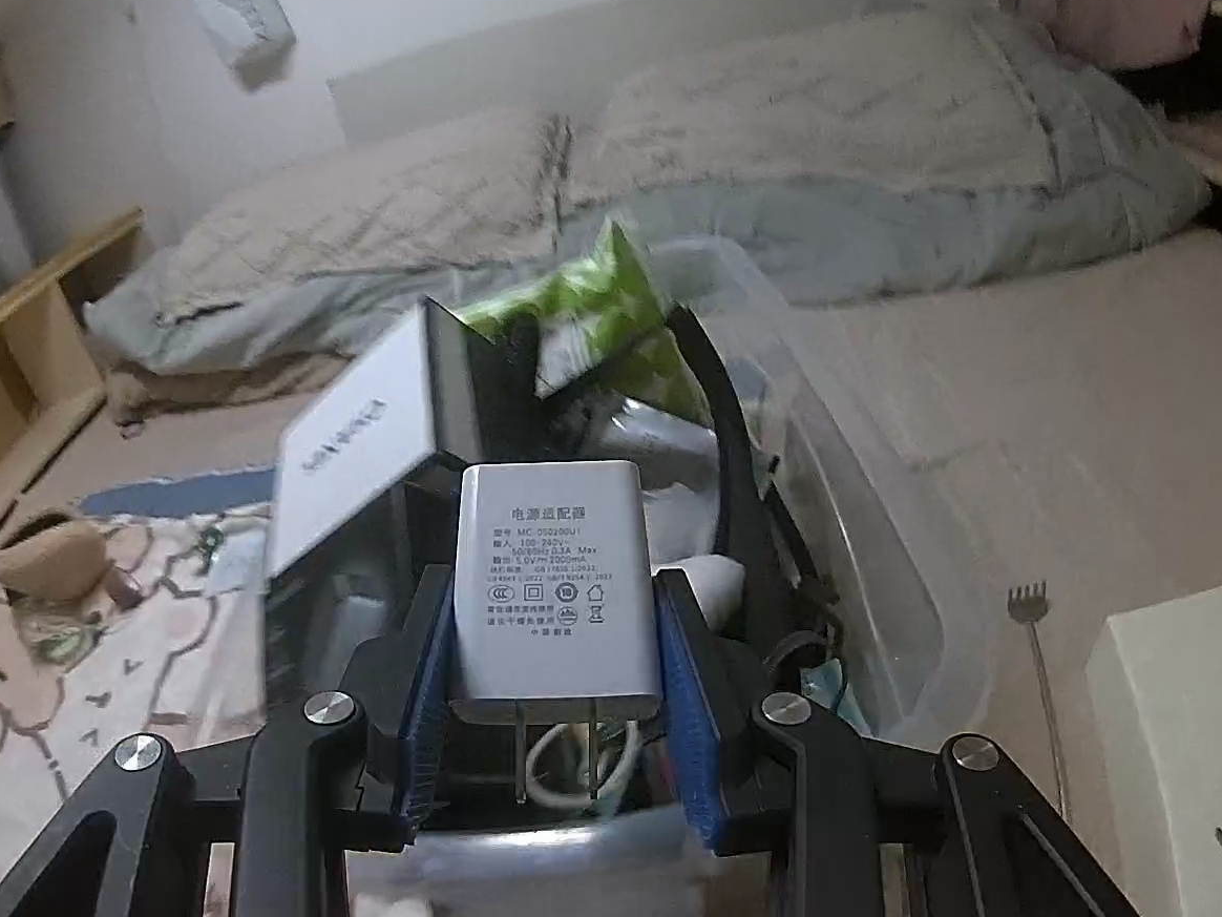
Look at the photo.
### If this photo were printed on thin paper and held up to a light, would the white power adapter look to the right or left of the back scratcher when seen from the back? Return JSON.
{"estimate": "right"}

### If the camera image is displayed rotated a half-turn, which side, left or right, would the back scratcher be on relative to the white power adapter? Return JSON.
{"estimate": "left"}

### If you slide a card upward over the picture from the bottom, which of the green packet at [605, 298] or the back scratcher disappears sooner? Return JSON.
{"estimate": "the back scratcher"}

### If a fog effect that thickens with distance were added to this image, which of the white power adapter or the green packet at [605, 298] would stay more clearly visible? Return JSON.
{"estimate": "the white power adapter"}

